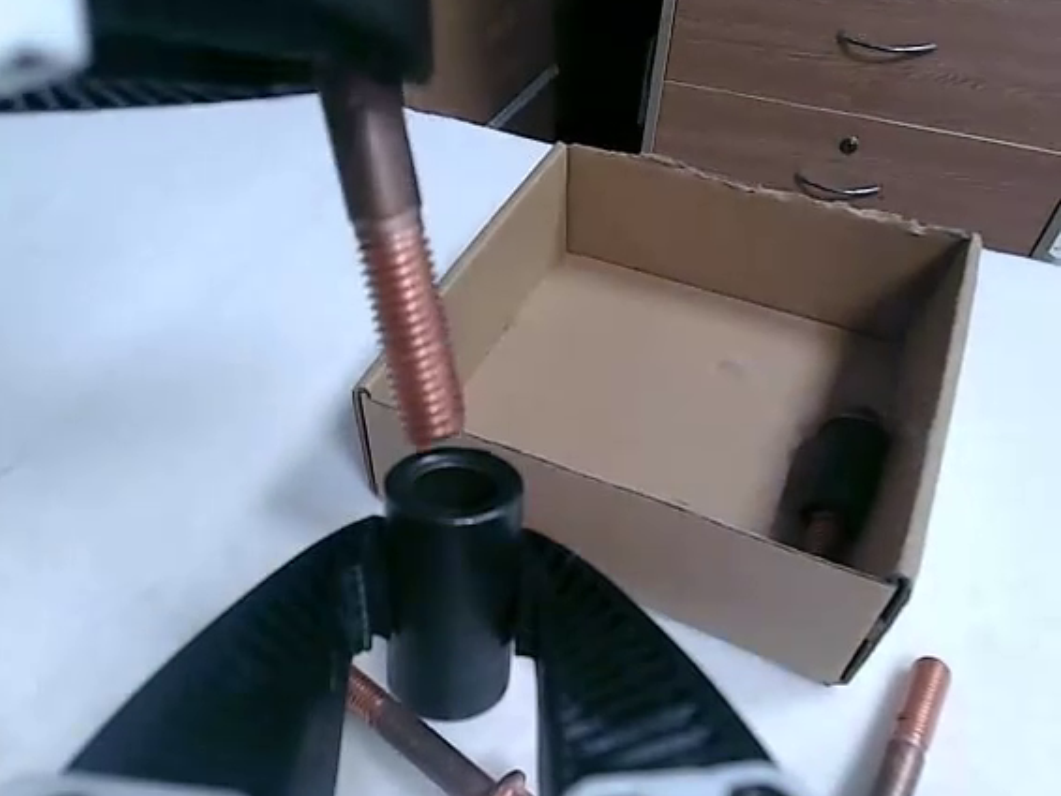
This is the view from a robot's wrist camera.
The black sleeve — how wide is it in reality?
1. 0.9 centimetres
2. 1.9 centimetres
2
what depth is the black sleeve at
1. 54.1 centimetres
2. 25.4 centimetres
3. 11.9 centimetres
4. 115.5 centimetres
3
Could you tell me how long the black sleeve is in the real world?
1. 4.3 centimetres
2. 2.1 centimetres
1
